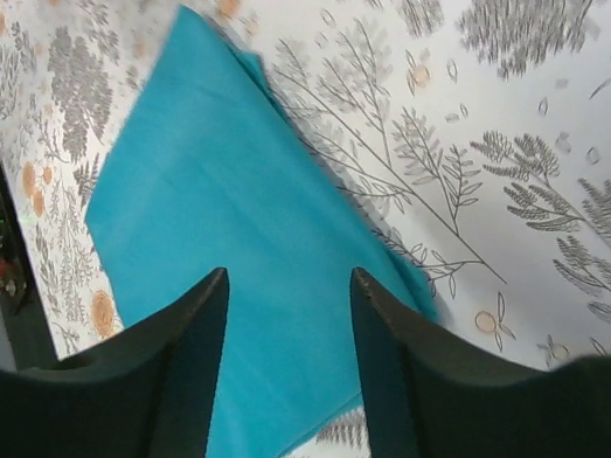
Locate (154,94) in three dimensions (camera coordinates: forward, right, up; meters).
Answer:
(0.297, -0.099, 0.089)

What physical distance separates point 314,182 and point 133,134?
162mm

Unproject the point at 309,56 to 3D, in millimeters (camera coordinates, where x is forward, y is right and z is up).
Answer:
(239, 2, 91)

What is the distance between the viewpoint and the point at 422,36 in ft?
0.650

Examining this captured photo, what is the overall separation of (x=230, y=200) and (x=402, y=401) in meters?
0.186

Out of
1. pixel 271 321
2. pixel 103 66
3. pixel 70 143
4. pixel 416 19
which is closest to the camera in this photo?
pixel 416 19

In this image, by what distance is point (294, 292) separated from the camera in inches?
8.85

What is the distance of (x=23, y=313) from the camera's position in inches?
20.67

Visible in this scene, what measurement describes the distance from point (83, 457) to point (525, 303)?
6.43 inches

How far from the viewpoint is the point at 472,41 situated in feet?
0.605

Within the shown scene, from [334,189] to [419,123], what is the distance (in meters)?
0.048

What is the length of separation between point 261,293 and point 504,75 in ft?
0.494

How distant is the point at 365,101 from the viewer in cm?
21.8

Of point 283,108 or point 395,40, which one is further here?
point 283,108

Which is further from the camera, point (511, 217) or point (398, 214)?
point (398, 214)

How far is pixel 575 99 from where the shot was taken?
162 millimetres

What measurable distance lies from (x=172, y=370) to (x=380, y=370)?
0.146 feet

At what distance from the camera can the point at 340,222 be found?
0.685ft

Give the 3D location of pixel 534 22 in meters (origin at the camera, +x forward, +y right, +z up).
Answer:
(0.169, 0.085, 0.077)

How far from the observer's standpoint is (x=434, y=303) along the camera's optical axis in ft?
0.655

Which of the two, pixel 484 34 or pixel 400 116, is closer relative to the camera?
pixel 484 34

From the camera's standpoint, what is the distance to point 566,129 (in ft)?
0.540

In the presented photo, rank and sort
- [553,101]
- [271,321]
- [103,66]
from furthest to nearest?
[103,66] → [271,321] → [553,101]
